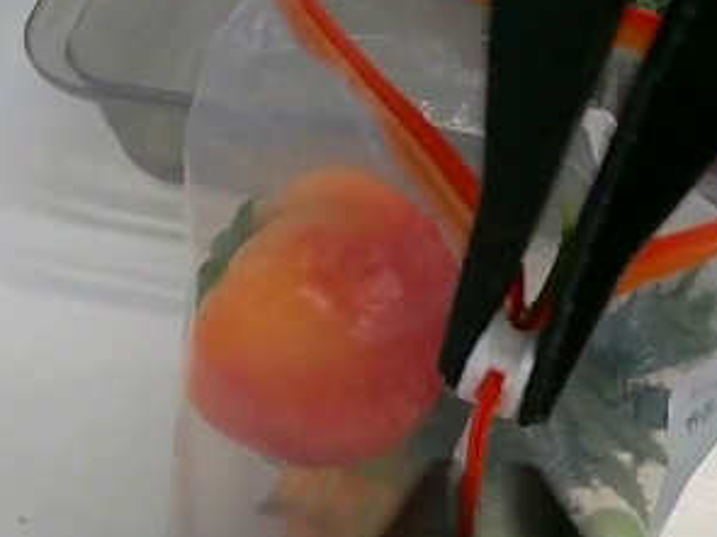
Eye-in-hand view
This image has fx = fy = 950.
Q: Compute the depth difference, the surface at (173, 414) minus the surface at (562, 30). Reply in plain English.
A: The depth offset of the surface at (173, 414) relative to the surface at (562, 30) is 31.1 centimetres.
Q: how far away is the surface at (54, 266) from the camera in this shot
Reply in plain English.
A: As far as I can tell, the surface at (54, 266) is 47.6 centimetres from the camera.
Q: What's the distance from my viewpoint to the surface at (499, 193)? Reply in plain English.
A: Measured from the camera, the surface at (499, 193) is 12.9 centimetres away.
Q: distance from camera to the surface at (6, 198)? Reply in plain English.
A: The estimated depth of the surface at (6, 198) from the camera is 50.3 centimetres.
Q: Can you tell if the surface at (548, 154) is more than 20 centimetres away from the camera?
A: no
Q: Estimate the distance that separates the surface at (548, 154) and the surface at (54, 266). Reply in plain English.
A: The Euclidean distance from the surface at (548, 154) to the surface at (54, 266) measures 39.0 centimetres.
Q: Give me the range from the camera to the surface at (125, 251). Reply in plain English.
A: In camera coordinates, the surface at (125, 251) has a depth of 48.0 centimetres.
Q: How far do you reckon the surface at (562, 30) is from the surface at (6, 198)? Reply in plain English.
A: Going straight from the surface at (562, 30) to the surface at (6, 198) covers 43.7 centimetres.
